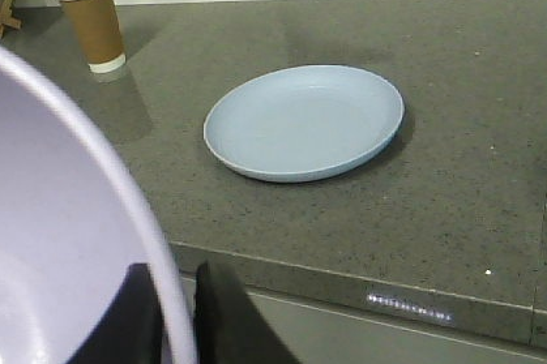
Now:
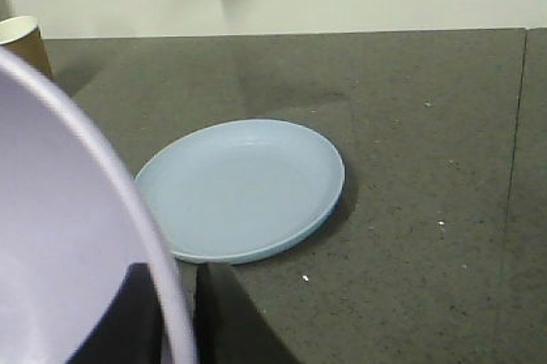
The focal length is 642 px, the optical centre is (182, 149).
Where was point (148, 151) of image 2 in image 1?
[213, 96]
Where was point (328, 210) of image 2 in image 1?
[388, 138]
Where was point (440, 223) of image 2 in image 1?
[491, 148]
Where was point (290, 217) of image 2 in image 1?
[353, 144]
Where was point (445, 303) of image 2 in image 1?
[498, 208]
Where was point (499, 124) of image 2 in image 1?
[543, 68]
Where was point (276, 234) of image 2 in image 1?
[340, 158]
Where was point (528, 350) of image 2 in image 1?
out of view
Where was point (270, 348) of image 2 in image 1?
on the gripper
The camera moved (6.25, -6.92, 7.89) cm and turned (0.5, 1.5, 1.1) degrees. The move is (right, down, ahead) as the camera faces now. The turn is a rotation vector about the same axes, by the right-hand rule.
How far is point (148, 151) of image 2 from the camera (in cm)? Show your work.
In image 1: (213, 96)
Lens distortion: small
Corrected for the turn = (213, 96) rotated by (-0.5, -1.5, -1.1) degrees = (195, 101)
Parallax in y = 101 − 151 = -50 px
Pixels from centre = 101 − 149 = -48 px
Depth = (focal length × move down − pixels from centre × move ahead) / parallax = (642 × (-6.92) − (-48) × 7.89) / (-50) = (-4442.64 − (-378.72)) / (-50) = -4063.92 / (-50) = 81.3 cm
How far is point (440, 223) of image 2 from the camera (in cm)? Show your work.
In image 1: (491, 148)
Lens distortion: small
Corrected for the turn = (491, 148) rotated by (-0.5, -1.5, -1.1) degrees = (471, 148)
Parallax in y = 148 − 223 = -75 px
Pixels from centre = 148 − 149 = -1 px
Depth = (focal length × move down − pixels from centre × move ahead) / parallax = (642 × (-6.92) − (-1) × 7.89) / (-75) = (-4442.64 − (-7.89)) / (-75) = -4434.75 / (-75) = 59.1 cm
